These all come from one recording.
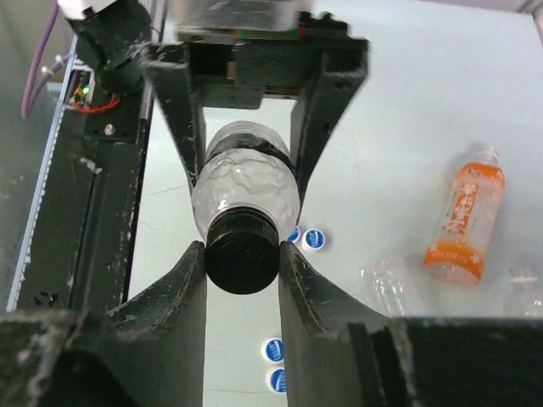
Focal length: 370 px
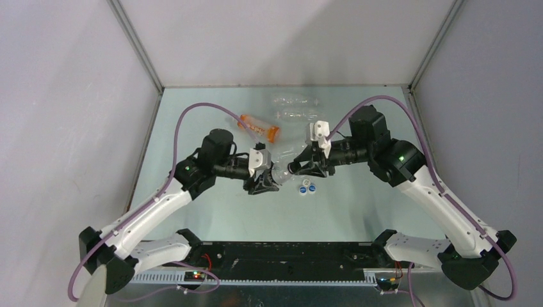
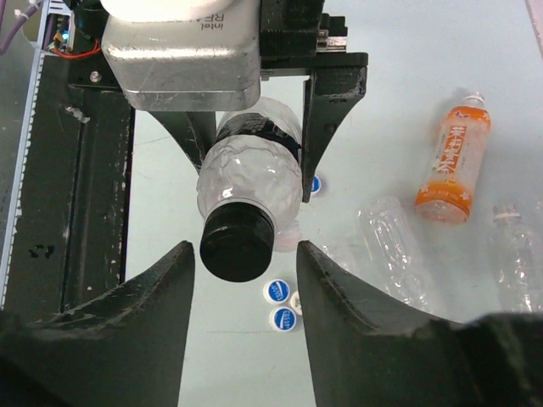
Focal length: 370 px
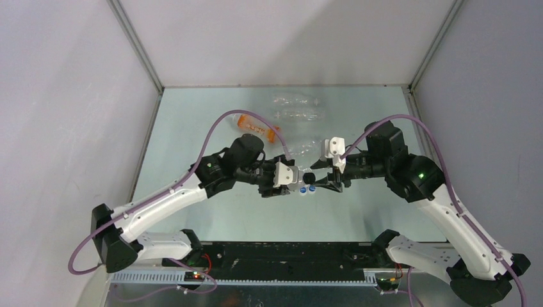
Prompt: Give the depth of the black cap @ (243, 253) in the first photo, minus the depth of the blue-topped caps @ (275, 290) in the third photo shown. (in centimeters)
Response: -29.3 cm.

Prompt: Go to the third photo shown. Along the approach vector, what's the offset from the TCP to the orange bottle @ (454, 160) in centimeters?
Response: 27.4 cm.

